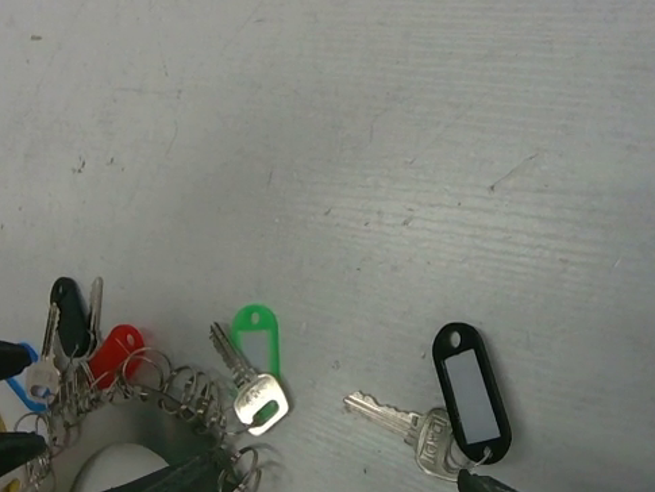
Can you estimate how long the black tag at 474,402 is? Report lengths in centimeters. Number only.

5

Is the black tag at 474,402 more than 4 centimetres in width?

no

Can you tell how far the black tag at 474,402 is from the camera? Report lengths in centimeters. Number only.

18

